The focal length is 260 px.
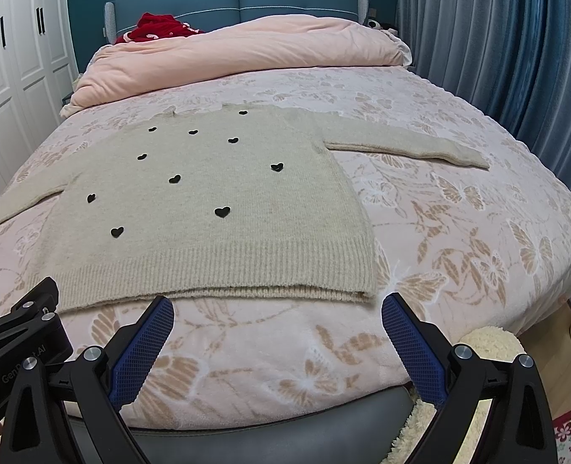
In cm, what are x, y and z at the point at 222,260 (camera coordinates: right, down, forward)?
(-6.7, 3.1, 27.3)

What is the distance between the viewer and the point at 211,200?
34.3cm

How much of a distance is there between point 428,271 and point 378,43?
1.438 m

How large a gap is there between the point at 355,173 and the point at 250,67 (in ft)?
2.670

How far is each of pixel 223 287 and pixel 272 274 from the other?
0.052 meters

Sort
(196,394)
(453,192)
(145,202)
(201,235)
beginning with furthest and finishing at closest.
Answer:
1. (453,192)
2. (145,202)
3. (201,235)
4. (196,394)

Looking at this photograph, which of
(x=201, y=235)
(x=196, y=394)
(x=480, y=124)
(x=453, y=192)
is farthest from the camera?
(x=480, y=124)

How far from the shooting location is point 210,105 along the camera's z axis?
0.641 meters

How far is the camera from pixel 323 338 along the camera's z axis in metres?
0.229

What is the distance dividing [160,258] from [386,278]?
0.254m

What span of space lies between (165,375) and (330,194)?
11.60 inches

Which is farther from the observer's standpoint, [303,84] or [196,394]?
[303,84]

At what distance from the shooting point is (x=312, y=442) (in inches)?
7.02

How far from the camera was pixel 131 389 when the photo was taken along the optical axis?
0.063 meters

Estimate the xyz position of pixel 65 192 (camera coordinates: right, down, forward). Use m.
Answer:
(-0.414, -0.072, 0.359)

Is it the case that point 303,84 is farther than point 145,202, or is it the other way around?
point 303,84

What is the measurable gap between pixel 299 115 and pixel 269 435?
0.593 meters

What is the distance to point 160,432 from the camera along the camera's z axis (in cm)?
17.8

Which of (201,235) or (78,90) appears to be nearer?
(201,235)

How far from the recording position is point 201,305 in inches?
9.63

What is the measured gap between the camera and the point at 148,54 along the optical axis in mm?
794

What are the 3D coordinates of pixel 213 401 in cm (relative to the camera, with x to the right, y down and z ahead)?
(-6.3, 15.1, 19.0)

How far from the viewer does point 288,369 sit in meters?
0.211
